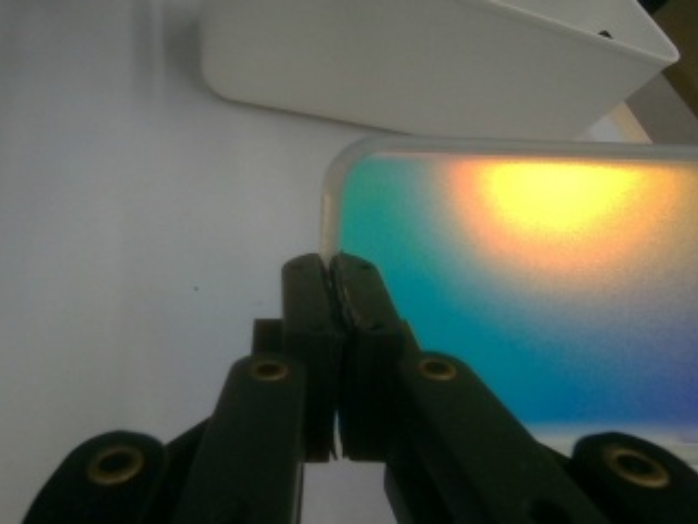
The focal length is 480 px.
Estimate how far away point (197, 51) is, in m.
0.277
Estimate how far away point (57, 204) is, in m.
0.199
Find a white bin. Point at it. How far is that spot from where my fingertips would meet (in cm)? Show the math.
Where the fingertips would meet: at (320, 289), depth ~ 11.2 cm
White bin: at (452, 68), depth ~ 25.6 cm
Ahead = object depth - fingertip depth = 25.6 - 11.2 = 14.4 cm
Right of the fingertips ~ 8.3 cm
Down from the fingertips ~ -11.1 cm
Distance = sqrt(ahead**2 + right**2 + down**2) = sqrt(14.4**2 + 8.3**2 + (-11.1)**2) = 20.0 cm
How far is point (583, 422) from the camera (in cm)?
10.5
